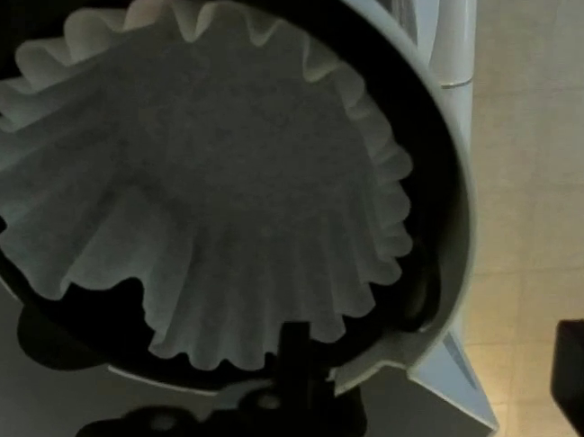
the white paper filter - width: 117 mm
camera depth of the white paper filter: 235 mm
